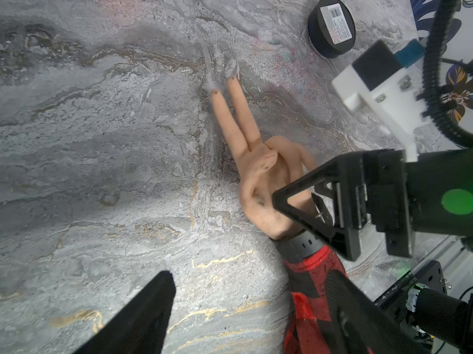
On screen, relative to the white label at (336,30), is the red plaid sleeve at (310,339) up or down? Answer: Down
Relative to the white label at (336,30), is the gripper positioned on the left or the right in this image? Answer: Left
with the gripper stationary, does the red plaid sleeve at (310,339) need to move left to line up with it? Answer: Yes
